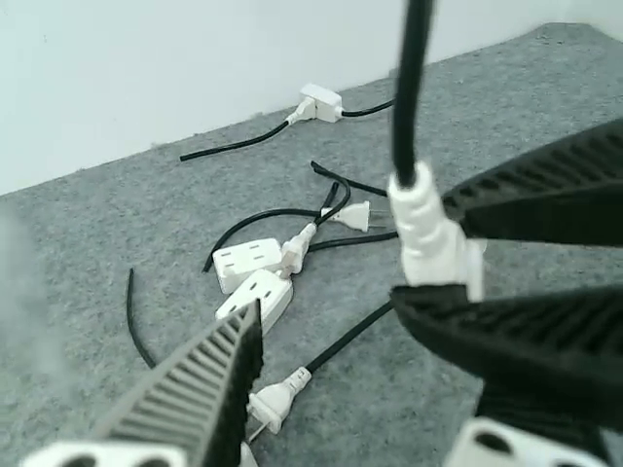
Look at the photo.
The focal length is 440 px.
Question: Say how much deeper the point at x=49, y=32 sits than the point at x=153, y=435. Use millimeters. A rough figure will do.
Answer: 298 millimetres

Question: What's the depth of the point at x=311, y=126 in this frame in millimeters? A rough figure will do.
Answer: 482 millimetres

Question: Camera-to-point at x=519, y=282 range in millimeters? A rough figure will do.
Answer: 300 millimetres

Question: Can you tell if the point at x=537, y=86 is closer to the camera than the point at x=72, y=234?
Answer: No

Question: the depth at the point at x=541, y=169 in millimeters? A rough figure will do.
Answer: 97 millimetres

